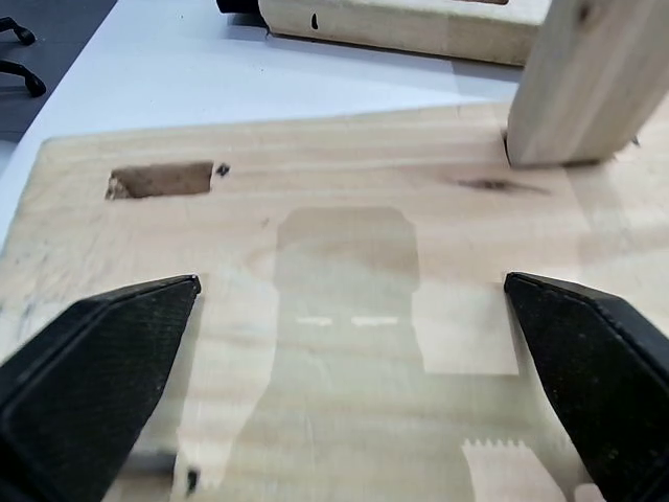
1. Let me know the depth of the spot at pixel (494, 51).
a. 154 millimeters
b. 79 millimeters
a
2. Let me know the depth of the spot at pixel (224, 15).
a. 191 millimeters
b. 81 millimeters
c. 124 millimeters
a
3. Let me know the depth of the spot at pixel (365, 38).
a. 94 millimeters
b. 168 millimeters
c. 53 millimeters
b
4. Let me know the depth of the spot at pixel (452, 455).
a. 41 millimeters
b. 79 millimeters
b
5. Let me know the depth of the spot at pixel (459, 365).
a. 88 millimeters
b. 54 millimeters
a
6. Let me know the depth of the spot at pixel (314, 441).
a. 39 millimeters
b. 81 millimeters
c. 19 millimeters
b
